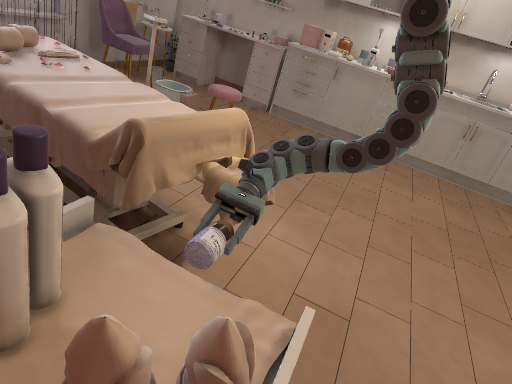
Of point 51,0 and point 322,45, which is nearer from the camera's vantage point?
point 51,0

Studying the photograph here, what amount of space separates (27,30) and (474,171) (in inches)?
169.82

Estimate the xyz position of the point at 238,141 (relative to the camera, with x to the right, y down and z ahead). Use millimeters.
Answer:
(-83, -241, 1732)

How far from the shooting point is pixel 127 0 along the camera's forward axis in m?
4.445

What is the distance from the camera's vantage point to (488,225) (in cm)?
337.3

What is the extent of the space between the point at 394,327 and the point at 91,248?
162.1 cm

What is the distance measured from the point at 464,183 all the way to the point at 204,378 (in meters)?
4.541

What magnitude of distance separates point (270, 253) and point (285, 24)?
3.800 meters

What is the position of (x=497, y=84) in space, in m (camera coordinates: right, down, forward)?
(2.790, -1.242, 4.194)

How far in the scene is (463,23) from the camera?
3.853 m

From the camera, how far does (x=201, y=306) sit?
62.8 cm

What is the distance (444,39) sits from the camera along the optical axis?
76.6 cm

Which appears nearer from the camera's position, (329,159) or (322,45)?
(329,159)

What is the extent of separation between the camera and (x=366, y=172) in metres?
3.764

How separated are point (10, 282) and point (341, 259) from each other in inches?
78.69

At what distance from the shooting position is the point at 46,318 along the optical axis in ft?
1.739

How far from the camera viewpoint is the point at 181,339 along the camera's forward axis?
56.0cm

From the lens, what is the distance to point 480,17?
3788 millimetres

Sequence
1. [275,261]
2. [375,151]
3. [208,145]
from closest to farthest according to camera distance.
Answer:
[375,151] < [208,145] < [275,261]

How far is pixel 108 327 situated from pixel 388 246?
2418 millimetres

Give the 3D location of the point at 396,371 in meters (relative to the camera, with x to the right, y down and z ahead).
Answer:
(0.610, 0.780, 1.577)

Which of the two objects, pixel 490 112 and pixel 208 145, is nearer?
pixel 208 145

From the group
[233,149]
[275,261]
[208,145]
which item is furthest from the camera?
[275,261]
